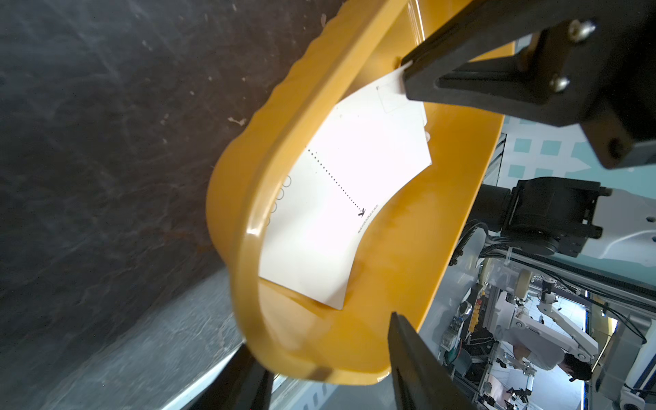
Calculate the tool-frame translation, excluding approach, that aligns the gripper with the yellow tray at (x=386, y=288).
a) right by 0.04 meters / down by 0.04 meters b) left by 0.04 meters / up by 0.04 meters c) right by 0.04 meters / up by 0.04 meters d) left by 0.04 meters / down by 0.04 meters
a)

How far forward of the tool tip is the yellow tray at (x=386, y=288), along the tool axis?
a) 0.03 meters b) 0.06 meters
b)

